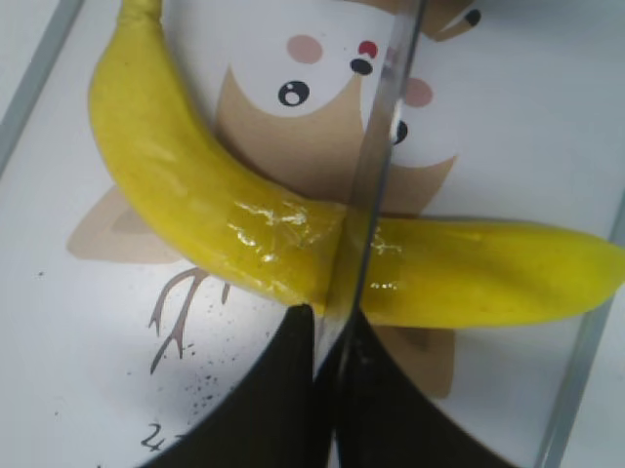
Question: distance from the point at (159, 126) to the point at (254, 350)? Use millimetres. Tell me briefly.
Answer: As the crow flies, the point at (159, 126) to the point at (254, 350) is 76 mm.

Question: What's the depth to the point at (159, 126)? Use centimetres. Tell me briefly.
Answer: The camera sees the point at (159, 126) at a depth of 12.9 cm.

